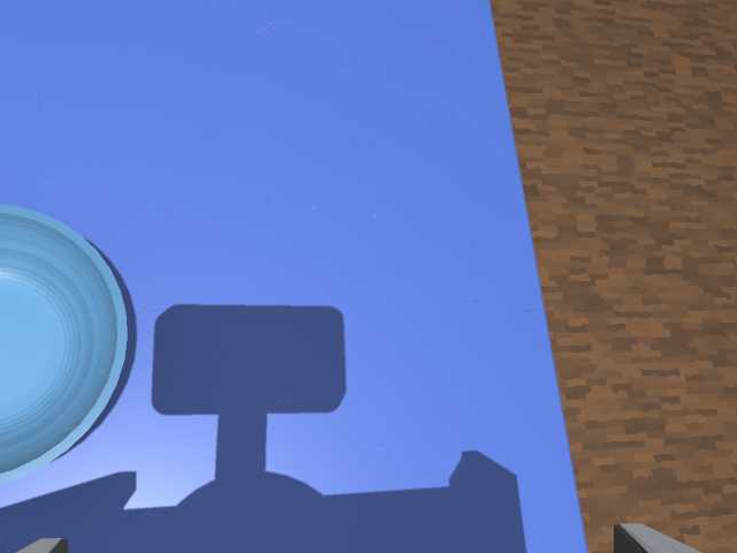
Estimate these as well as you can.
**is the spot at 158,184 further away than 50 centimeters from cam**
No.

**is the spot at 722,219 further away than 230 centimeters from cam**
No.

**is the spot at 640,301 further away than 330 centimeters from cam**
No.

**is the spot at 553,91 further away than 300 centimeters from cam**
No.

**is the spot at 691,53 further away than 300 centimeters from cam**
No.

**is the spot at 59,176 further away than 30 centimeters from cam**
No.

